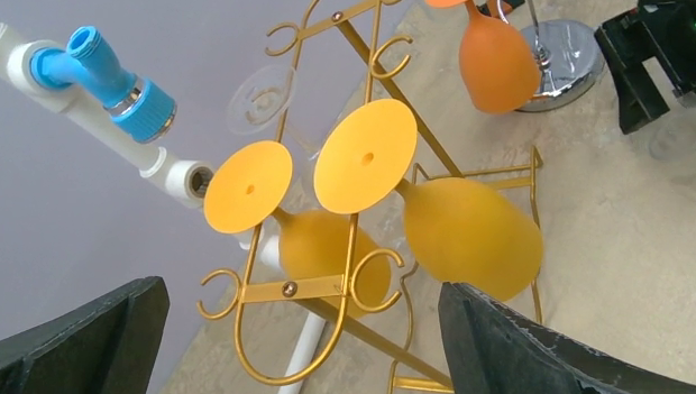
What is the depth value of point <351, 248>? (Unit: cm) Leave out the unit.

27.1

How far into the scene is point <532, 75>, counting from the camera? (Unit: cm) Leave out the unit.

56.1

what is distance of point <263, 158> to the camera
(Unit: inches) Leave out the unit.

13.6

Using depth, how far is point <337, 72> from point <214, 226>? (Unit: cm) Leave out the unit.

54.6

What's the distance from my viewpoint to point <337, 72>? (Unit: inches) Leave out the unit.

32.3

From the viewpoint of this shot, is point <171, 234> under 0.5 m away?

no

